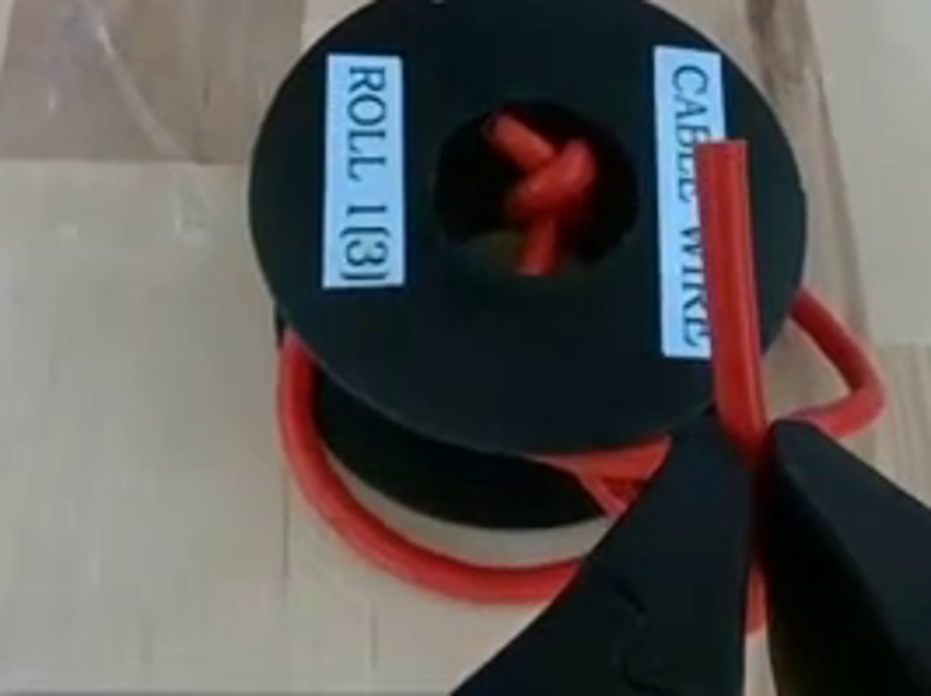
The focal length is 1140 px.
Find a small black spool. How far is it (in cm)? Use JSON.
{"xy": [495, 365], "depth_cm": 12.8}
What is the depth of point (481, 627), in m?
0.146
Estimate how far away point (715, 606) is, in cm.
6.6
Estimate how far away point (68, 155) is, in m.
0.165
